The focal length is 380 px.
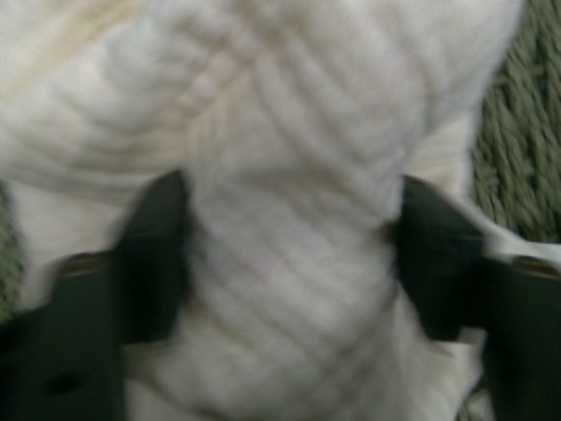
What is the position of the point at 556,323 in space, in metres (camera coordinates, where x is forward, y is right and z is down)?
(0.063, 0.045, 0.018)

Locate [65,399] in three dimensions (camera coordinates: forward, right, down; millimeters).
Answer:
(48, -28, 25)

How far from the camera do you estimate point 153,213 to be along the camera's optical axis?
0.270ft

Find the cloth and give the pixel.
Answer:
(283,132)

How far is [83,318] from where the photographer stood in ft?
0.196

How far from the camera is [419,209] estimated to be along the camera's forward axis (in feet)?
0.289

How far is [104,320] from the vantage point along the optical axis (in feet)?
0.196

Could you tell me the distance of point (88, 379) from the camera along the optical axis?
0.051 metres

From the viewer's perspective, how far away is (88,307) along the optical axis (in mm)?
62

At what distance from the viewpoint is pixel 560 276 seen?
0.244 ft

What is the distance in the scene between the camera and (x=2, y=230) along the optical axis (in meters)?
0.104
